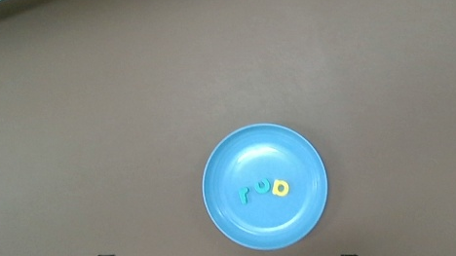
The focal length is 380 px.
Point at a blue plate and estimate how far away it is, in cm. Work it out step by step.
Pixel: (264, 176)
Edges: (220, 142), (309, 231)
Size in pixels = sqrt((309 - 220)^2 + (231 - 142)^2) = 126 px
Actual size ≈ 19.8 cm
Distance = focal length * actual size / size in pixels = 380 * 19.8 / 126 = 59.7 cm
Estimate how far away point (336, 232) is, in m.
0.605
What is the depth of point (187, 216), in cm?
62.7
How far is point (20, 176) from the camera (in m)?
0.657
